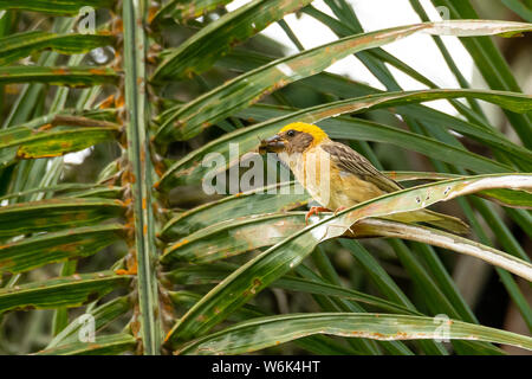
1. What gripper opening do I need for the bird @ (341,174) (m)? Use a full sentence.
The span of the bird @ (341,174) from edge to edge is 0.054 m.
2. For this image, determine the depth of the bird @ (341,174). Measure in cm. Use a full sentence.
Seen from the camera, the bird @ (341,174) lies at a depth of 69.3 cm.
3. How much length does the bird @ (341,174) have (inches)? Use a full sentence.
The longest visible dimension of the bird @ (341,174) is 5.6 in.
